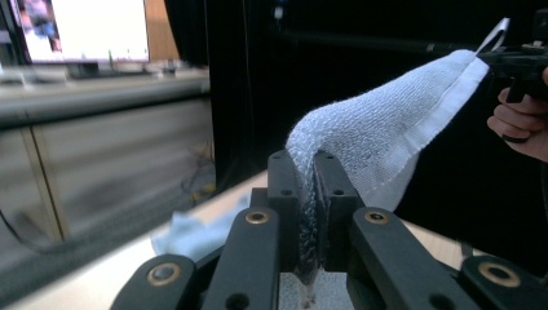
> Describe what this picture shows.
A dark gripper holds part of a pale terry cloth while another dark tool near a person's hand holds its far corner, with a lit screen and a cabinet in the blurry background.
> Depth of the spot at pixel (272, 136) from the viewer?
Around 1.65 m.
> What's the distance from my viewpoint to the spot at pixel (180, 181)?
Around 2.01 m.
> Measure how much further back the cloth seen at (389, 136) is relative to the spot at pixel (343, 184).
Around 0.07 m.
> So how far away from us is the spot at pixel (135, 217) in this picture?
Around 1.60 m.
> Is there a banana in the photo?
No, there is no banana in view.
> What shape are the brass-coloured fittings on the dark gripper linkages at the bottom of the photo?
They are round, like small rings.
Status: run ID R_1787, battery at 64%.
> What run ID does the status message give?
R_1787
